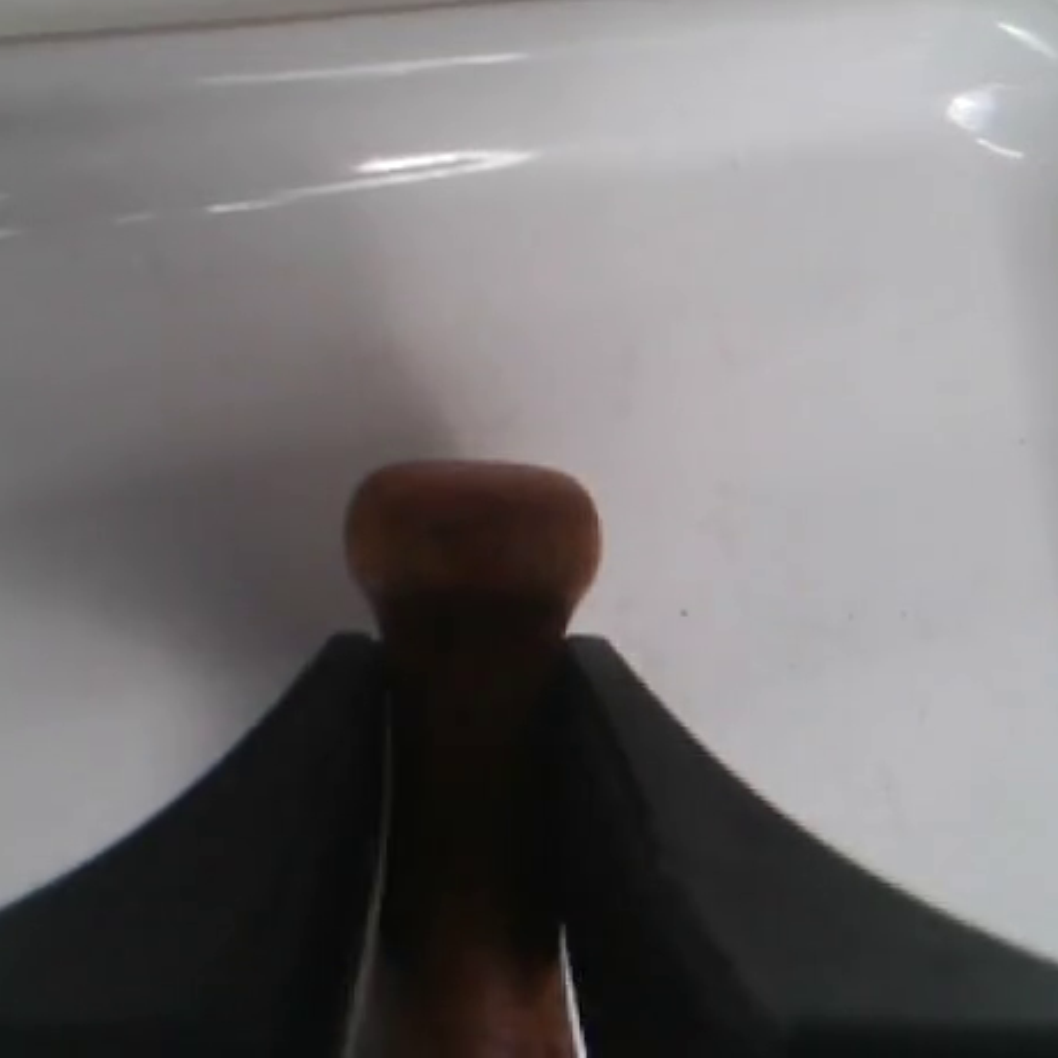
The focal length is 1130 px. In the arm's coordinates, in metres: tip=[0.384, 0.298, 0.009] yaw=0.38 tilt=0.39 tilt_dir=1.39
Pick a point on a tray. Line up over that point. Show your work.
Tray: pixel (755, 251)
Where the gripper would land: (470, 777)
Gap right in the picture: about 0.046 m
Gap up in the picture: about 0.062 m
Picture right, in the arm's axes = (cos(yaw), sin(yaw)) = (cos(0.38), sin(0.38)) = (0.929, 0.371)
Picture up, in the arm's axes = (-sin(yaw), cos(yaw)) = (-0.371, 0.929)
Move = gap right * picture right + gap up * picture up = 0.046 * (0.929, 0.371) + 0.062 * (-0.371, 0.929) = (0.020, 0.075) m
Goal = tip + move = (0.384, 0.298) + (0.020, 0.075) = (0.404, 0.373) m
Length of the move = sqrt(0.020^2 + 0.075^2) = 0.078 m
Lined up before moving (within 0.02 m)? 0.078 >= 0.02, so no
